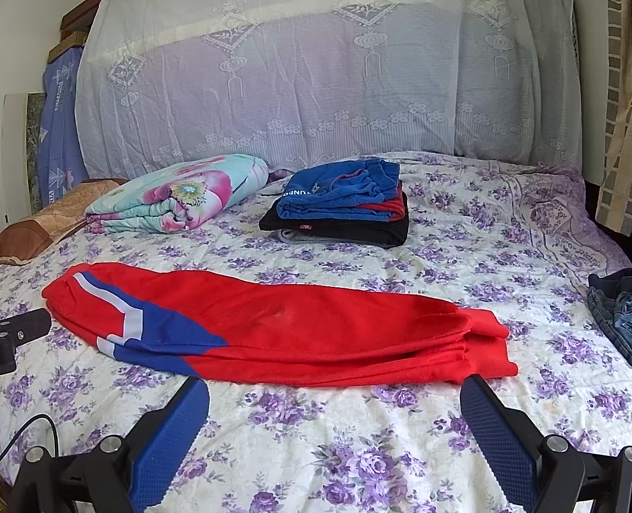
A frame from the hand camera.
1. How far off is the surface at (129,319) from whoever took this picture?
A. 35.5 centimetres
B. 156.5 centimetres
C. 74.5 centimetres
A
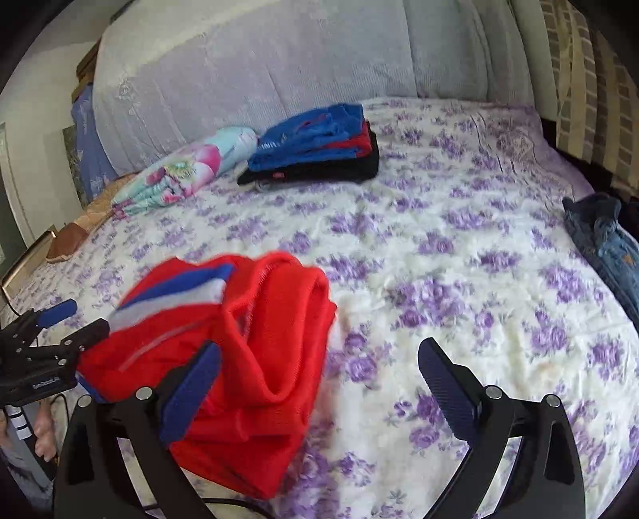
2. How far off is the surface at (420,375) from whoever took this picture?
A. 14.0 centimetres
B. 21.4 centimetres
A
